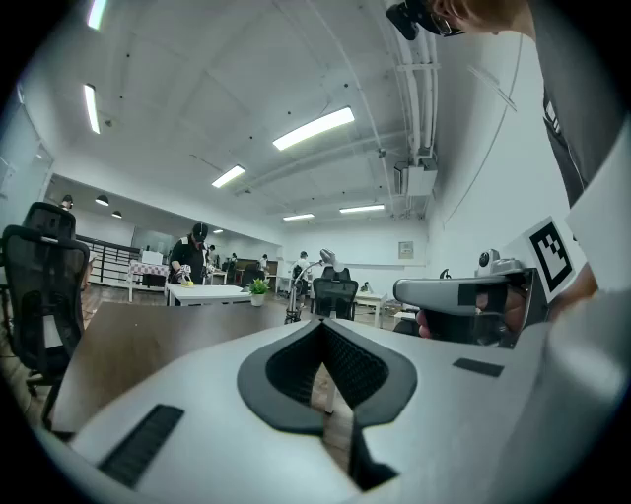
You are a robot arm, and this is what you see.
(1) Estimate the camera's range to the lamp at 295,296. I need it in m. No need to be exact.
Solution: 0.62 m.
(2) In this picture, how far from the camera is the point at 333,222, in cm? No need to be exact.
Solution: 546 cm.
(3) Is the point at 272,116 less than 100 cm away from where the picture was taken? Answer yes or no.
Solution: No.
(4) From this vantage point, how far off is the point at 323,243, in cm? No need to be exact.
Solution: 547 cm.
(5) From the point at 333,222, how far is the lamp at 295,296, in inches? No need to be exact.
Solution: 199 in.
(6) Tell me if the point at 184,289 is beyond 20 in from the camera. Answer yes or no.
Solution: Yes.
